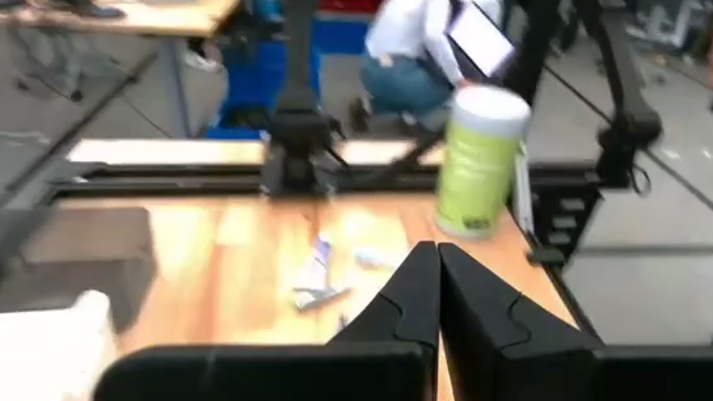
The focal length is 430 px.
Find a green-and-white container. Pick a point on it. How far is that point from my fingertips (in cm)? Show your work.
Where the fingertips would meet: at (438, 265), depth ≈ 11.0 cm
Green-and-white container: at (490, 110), depth ≈ 56.2 cm
Forward = object depth − fingertip depth = 56.2 − 11.0 = 45.2 cm
Right of the fingertips ≈ 11.1 cm
Down from the fingertips ≈ -12.6 cm
Total distance = √(forward² + right² + down²) = √(45.2² + 11.1² + (-12.6)²) = 48.2 cm
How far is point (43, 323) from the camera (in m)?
0.415
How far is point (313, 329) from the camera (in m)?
0.501
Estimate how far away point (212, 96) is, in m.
2.853
